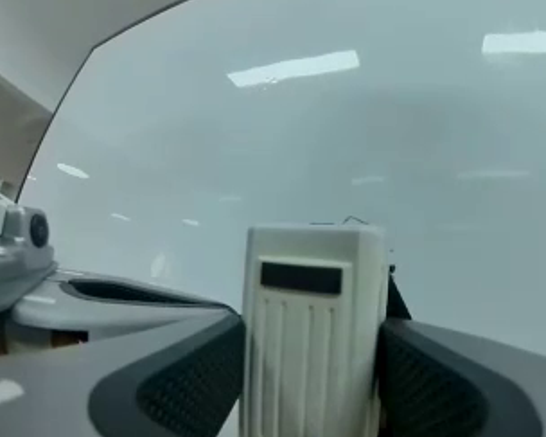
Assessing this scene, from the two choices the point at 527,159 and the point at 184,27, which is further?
the point at 184,27

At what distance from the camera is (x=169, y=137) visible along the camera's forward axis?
1.257ft

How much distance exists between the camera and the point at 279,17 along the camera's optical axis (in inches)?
14.36

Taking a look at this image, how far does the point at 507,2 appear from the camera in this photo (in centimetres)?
21.1

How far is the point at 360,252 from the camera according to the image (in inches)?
3.80

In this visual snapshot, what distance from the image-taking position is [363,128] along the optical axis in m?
0.26

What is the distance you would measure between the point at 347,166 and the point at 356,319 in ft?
0.64

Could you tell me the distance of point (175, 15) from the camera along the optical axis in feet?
1.68

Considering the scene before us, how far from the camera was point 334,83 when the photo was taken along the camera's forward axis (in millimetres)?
291

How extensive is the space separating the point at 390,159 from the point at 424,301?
137 mm

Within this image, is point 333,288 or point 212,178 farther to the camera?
point 212,178

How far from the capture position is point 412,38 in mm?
262

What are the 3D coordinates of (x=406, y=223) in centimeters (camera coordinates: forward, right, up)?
(22.7, 12.0, -0.7)

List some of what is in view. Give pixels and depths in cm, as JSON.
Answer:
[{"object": "eraser", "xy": [315, 349], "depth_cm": 10.0}]

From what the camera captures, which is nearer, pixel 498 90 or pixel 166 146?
pixel 498 90

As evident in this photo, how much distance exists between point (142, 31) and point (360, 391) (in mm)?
786

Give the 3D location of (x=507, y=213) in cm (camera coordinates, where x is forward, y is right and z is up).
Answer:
(18.9, 20.6, 0.0)

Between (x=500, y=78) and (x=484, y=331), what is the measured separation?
25.9 cm
